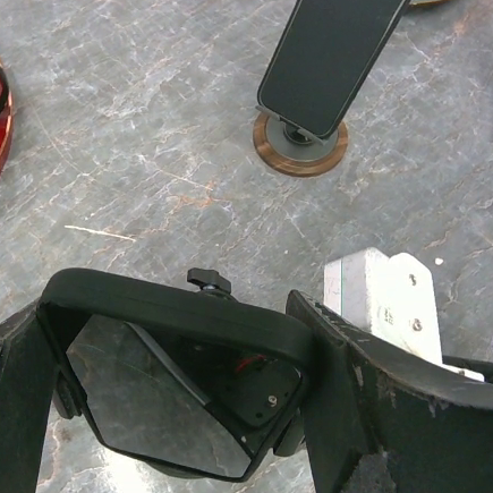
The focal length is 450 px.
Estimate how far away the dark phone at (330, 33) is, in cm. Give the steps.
Physical span ≈ 7.4 cm
Edge pixels: (293, 12), (375, 59)
Span in pixels = √((375 - 293)² + (59 - 12)²) = 95 px
Depth = focal length · physical span / span in pixels = 450 · 7.4 / 95 = 35.1 cm
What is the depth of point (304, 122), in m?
0.374
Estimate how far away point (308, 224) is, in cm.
41.2
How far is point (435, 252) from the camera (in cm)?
39.8
